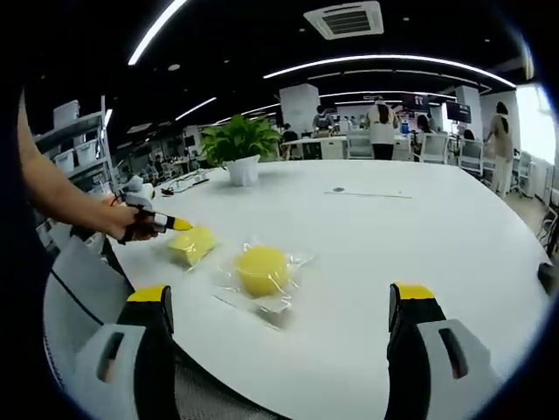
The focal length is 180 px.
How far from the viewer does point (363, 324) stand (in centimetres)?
17.2

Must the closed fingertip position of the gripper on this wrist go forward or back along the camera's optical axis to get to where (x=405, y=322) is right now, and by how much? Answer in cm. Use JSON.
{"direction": "back", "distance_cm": 7.1}

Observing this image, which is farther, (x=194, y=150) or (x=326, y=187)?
(x=194, y=150)

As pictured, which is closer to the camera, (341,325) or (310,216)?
(341,325)

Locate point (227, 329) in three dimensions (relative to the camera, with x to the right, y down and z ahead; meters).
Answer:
(-0.070, 0.160, 0.195)

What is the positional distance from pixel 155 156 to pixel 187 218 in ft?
19.590

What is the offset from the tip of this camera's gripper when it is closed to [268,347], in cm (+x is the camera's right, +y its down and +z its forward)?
(-2.6, 10.7, 3.9)

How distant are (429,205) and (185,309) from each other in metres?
0.607

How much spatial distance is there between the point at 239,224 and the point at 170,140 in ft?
20.587

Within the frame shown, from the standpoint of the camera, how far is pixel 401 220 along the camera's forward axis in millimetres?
363

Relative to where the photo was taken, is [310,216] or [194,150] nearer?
[310,216]

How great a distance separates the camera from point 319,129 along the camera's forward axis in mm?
3869

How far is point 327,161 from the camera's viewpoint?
109.5 centimetres

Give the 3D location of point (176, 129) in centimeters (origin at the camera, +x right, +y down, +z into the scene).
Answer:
(-355.5, -264.6, 513.6)

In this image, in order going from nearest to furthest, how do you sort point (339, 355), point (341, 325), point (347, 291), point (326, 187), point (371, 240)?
point (339, 355) → point (341, 325) → point (347, 291) → point (371, 240) → point (326, 187)

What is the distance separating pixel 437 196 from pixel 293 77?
5.334m

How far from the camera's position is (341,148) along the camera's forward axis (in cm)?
297.4

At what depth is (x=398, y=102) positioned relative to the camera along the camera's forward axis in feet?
14.606

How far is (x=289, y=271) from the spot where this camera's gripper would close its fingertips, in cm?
17.0

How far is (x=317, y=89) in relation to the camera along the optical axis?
5048 millimetres

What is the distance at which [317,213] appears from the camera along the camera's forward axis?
46.4cm

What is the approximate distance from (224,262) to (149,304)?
27.2 centimetres

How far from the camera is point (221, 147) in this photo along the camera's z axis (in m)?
0.750

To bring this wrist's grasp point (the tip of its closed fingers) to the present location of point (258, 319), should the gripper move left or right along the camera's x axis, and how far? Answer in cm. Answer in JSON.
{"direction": "left", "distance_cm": 4.1}

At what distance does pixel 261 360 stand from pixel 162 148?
655.7 cm

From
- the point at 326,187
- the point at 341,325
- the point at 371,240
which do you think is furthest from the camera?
the point at 326,187

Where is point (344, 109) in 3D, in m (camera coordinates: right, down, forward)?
(2.146, -3.296, 5.378)
